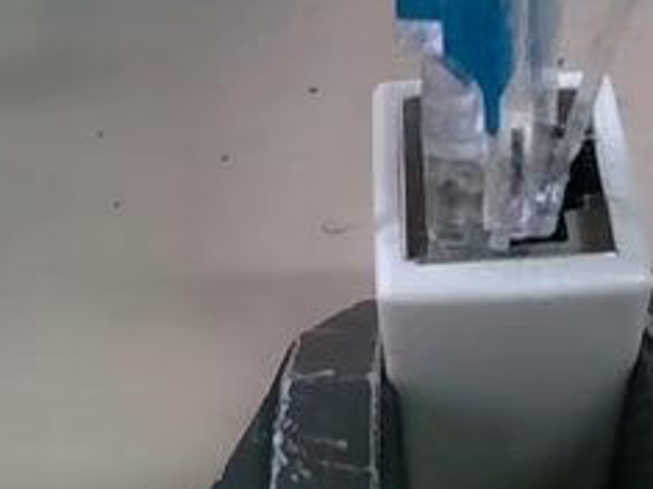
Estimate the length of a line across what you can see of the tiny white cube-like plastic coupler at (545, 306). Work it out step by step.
Physical size ≈ 1.8 cm
Edges: (379, 311), (646, 304)
Size in the image = √((646 − 379)² + (311 − 304)²) = 267 px
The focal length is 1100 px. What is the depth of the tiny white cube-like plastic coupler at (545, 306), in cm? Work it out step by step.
Depth = focal length × physical size ÷ size in the image = 1100 × 1.8 ÷ 267 = 7.4 cm
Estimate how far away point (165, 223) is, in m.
0.113
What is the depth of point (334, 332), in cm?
8.7
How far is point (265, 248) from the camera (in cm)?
10.9
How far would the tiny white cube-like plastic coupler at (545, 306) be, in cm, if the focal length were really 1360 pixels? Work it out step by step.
Depth = focal length × physical size ÷ size in the image = 1360 × 1.8 ÷ 267 = 9.2 cm
